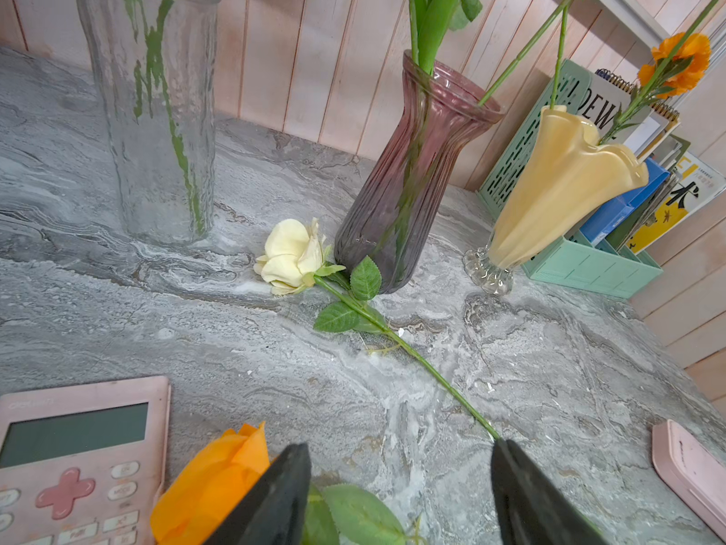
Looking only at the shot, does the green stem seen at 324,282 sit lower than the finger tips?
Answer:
No.
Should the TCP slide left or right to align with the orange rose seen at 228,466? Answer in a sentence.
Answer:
To center on the orange rose seen at 228,466, the arm must translate left.
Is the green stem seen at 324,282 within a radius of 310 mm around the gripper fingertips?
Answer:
Yes
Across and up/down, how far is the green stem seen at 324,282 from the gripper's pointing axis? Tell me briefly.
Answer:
You'd move 79 mm left and 59 mm down.
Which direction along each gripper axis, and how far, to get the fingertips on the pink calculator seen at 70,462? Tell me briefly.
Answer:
It's 181 mm left, 71 mm down and 44 mm forward.
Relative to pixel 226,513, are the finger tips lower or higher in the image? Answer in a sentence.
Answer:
The finger tips are higher in the image.
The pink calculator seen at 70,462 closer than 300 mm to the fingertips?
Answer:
Yes
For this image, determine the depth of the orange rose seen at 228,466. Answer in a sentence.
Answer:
Looking through the camera, the orange rose seen at 228,466 is about 158 mm away.
